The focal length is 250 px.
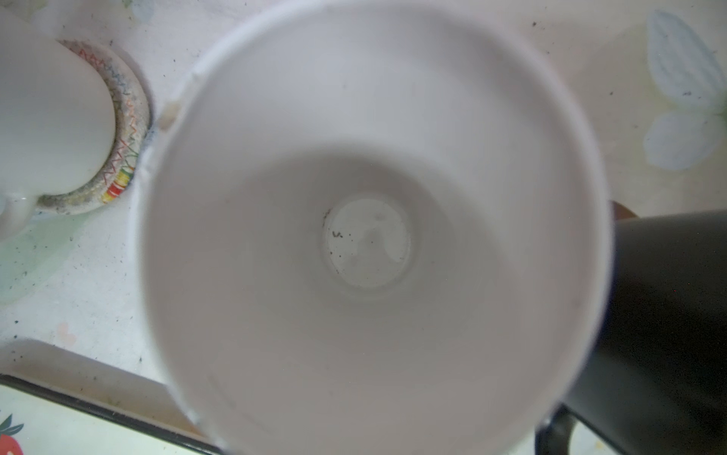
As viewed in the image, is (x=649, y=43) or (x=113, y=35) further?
(x=113, y=35)

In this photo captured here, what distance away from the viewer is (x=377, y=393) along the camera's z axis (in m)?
0.064

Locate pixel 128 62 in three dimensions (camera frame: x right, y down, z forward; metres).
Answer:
(-0.150, -0.110, 0.168)

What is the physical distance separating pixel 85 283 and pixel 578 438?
1.070 feet

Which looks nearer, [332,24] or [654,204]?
[332,24]

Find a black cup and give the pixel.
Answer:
(668, 315)

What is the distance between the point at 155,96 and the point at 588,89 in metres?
0.268

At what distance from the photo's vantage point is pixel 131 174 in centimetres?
16.3

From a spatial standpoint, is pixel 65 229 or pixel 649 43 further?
pixel 65 229

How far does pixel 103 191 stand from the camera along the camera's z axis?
0.162 meters

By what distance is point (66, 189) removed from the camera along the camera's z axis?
0.498ft

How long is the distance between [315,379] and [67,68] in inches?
7.78

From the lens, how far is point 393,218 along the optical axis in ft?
0.459

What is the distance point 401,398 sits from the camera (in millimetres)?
60

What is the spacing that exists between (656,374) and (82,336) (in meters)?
0.280

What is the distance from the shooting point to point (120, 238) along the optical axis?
0.556 feet

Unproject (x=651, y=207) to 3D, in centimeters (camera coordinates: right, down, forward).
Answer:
(17.0, -1.9, 14.7)

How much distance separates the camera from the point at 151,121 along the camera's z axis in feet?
0.544
